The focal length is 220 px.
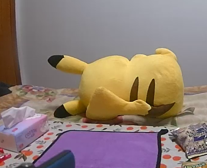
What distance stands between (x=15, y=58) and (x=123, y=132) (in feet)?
5.824

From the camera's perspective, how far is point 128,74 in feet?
2.569

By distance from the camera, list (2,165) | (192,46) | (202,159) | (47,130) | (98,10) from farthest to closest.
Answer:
(98,10), (192,46), (47,130), (2,165), (202,159)

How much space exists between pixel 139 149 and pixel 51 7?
176.8 centimetres

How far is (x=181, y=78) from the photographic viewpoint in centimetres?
73.7

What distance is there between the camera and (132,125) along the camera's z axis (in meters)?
0.688

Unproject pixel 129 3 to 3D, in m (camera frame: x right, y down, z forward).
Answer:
(0.192, -0.657, 1.749)

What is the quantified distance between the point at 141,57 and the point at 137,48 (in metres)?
1.016

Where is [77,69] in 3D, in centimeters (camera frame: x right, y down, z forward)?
(-9.9, -5.6, 84.9)

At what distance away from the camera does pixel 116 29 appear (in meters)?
1.827

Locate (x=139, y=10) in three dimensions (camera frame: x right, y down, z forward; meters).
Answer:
(0.273, -0.600, 1.736)

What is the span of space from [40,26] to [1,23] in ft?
1.252

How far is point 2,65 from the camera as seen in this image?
1929 millimetres

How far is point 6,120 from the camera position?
57.0 cm

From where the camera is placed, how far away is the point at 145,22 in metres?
1.741

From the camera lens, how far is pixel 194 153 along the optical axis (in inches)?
18.56

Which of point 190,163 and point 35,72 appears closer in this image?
point 190,163

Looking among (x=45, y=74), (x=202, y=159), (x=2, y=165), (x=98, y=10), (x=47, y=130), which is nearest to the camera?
(x=202, y=159)

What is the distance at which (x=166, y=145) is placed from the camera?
547 millimetres

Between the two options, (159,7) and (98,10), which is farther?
(98,10)

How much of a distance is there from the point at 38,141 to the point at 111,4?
56.95 inches

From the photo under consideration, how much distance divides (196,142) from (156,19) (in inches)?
55.22

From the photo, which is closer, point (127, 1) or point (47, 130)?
point (47, 130)
